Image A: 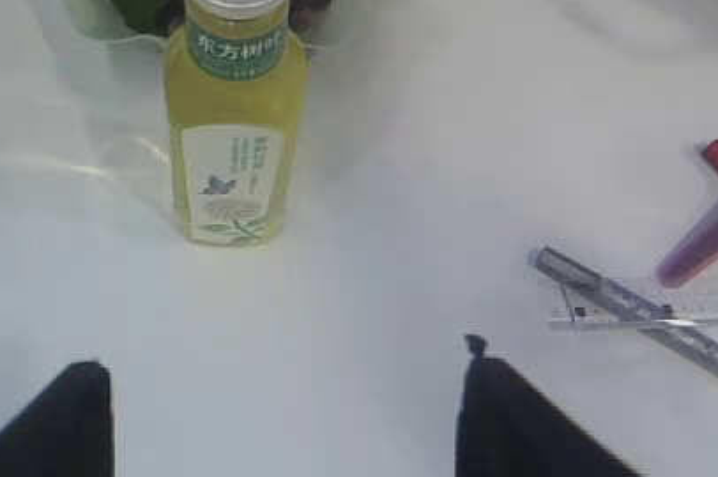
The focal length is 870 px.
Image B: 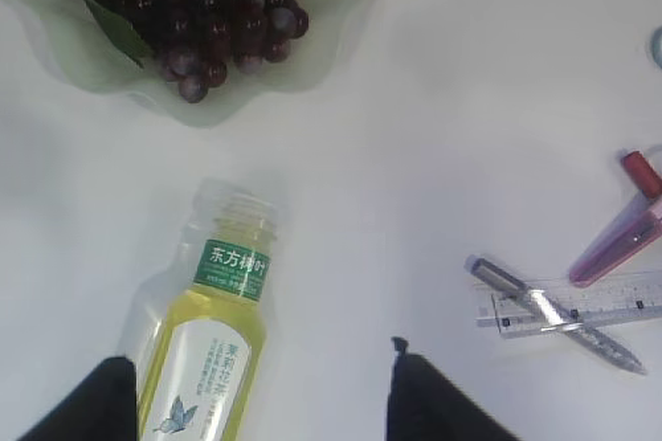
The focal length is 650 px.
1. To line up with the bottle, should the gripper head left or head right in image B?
left
